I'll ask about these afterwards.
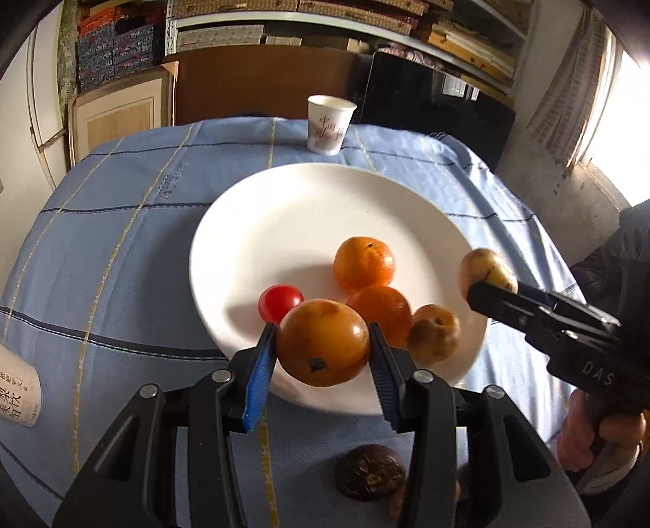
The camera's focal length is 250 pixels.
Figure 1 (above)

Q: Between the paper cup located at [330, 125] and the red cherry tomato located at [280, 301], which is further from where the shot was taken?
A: the paper cup
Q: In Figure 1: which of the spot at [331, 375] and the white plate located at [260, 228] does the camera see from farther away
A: the white plate located at [260, 228]
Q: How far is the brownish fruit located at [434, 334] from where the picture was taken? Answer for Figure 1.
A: approximately 151 mm
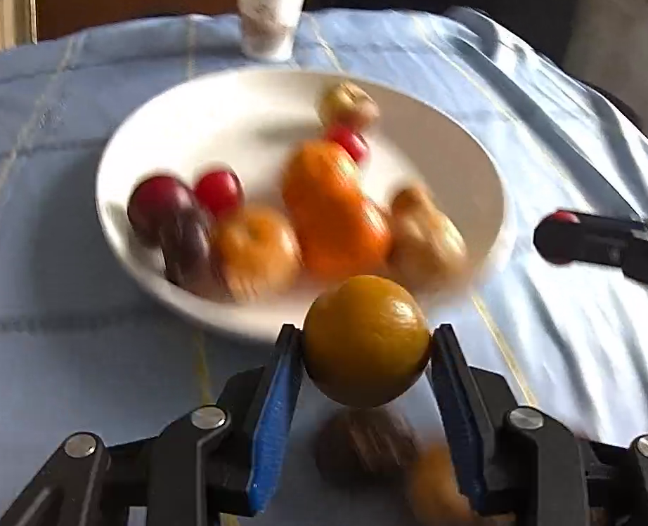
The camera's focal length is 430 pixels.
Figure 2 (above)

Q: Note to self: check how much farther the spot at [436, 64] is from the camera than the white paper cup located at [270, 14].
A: approximately 88 mm
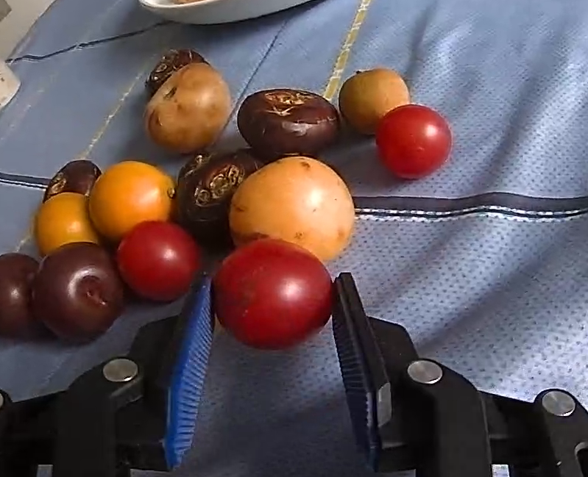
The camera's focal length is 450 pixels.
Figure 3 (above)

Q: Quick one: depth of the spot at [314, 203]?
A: approximately 138 mm
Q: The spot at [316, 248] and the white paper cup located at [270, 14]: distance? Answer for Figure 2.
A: approximately 301 mm
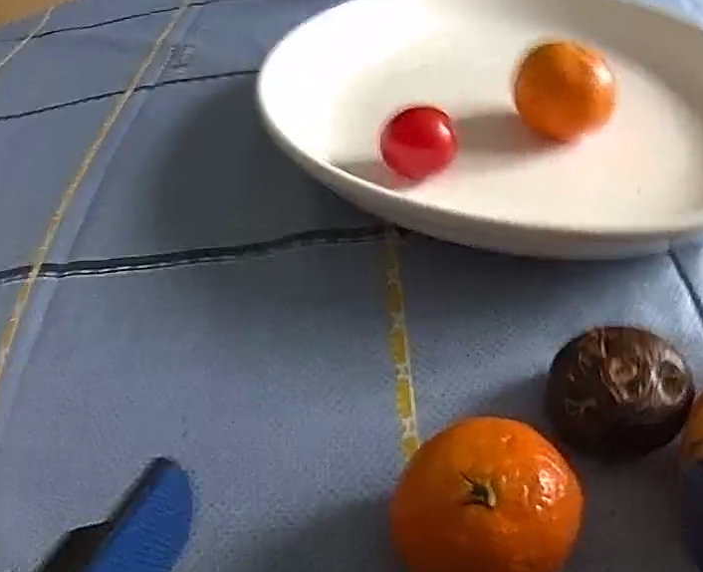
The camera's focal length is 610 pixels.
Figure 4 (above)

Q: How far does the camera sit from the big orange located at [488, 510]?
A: approximately 120 mm
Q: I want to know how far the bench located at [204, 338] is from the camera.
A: approximately 212 mm
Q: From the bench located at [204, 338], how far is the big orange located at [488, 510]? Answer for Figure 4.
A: approximately 125 mm
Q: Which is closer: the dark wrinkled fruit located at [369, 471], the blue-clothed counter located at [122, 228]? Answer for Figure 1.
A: the dark wrinkled fruit
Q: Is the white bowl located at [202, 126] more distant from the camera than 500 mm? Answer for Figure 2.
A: no
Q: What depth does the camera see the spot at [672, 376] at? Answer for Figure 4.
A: approximately 154 mm
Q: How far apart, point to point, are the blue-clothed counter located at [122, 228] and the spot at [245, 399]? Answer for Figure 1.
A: approximately 257 mm
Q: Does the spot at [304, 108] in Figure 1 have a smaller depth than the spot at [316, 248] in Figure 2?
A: no
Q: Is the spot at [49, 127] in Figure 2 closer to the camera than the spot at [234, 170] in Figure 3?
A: no
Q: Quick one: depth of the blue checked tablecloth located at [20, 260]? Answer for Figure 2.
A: approximately 221 mm
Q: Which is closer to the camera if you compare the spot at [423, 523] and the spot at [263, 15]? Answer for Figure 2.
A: the spot at [423, 523]
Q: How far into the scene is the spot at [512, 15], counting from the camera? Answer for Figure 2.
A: approximately 1203 mm
